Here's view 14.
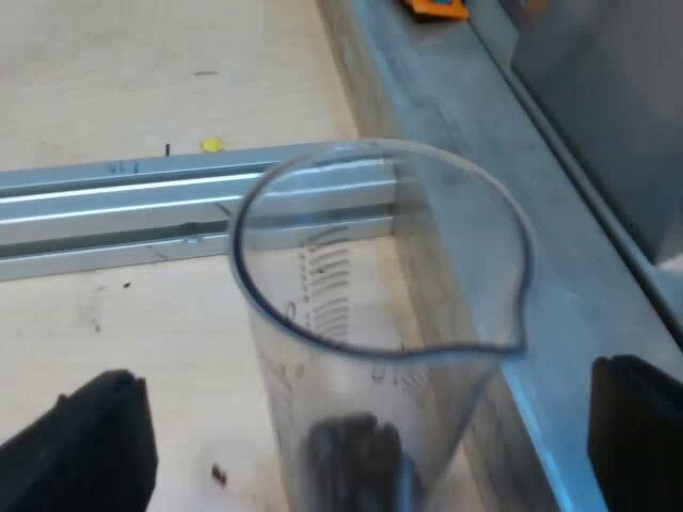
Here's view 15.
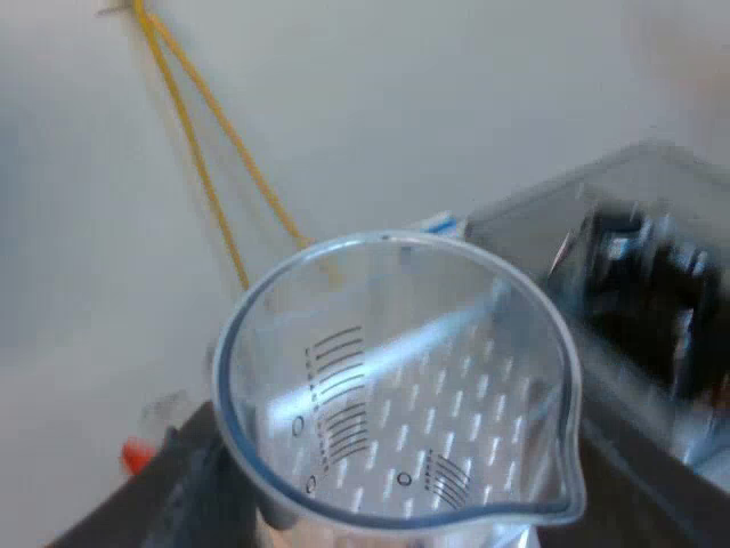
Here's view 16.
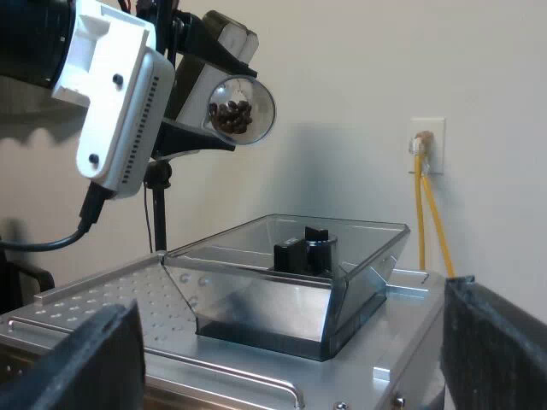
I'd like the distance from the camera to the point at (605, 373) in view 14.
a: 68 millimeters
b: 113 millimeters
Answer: b
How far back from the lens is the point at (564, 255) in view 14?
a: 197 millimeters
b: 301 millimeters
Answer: a
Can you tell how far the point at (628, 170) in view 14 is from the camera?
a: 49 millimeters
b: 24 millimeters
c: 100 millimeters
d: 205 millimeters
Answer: d
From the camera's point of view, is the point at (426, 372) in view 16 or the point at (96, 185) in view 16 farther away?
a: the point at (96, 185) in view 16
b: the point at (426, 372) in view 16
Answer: b
